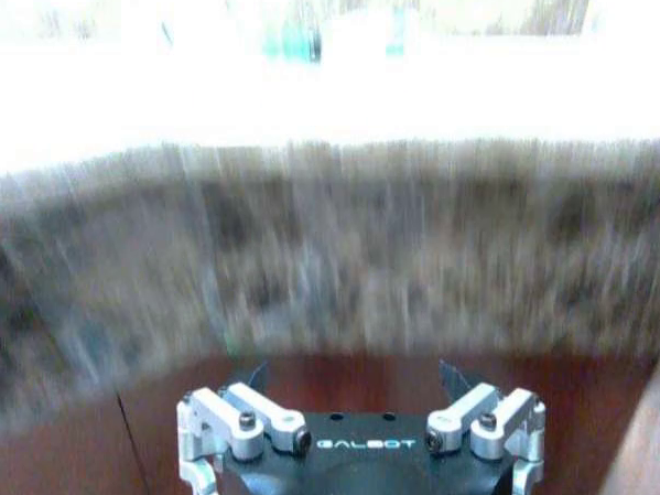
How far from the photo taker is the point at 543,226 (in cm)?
34.8

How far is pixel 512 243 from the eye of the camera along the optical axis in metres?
0.359

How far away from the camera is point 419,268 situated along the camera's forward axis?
1.230 ft

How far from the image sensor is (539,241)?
1.168 feet

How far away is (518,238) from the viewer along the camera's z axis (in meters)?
0.357
